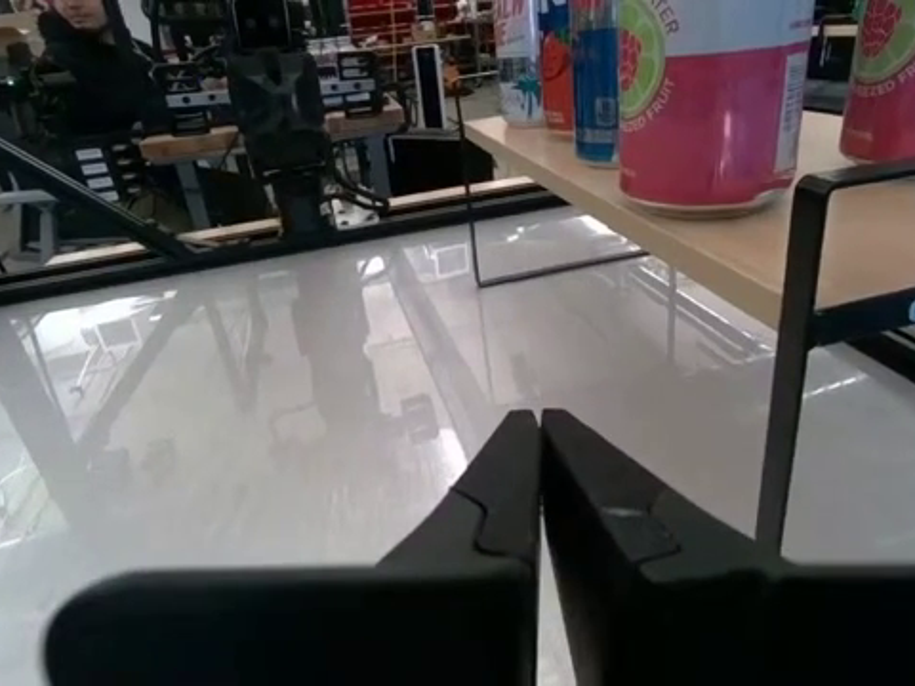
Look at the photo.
### What is the depth gap between the gripper fingertips and the raspberry can at (x=555, y=39), along the approach direction only (cm)?
31.6 cm

### How much do I need to move up or down, in my own frame, to center the gripper on the raspberry can at (x=555, y=39) (cm)?
9.6 cm up

### vertical distance from gripper axis to the canned beverage at (x=517, y=115) (tool frame) (cm)?
5.2 cm up

### remaining TCP advance to the canned beverage at (x=517, y=115) (cm)?
38.4 cm

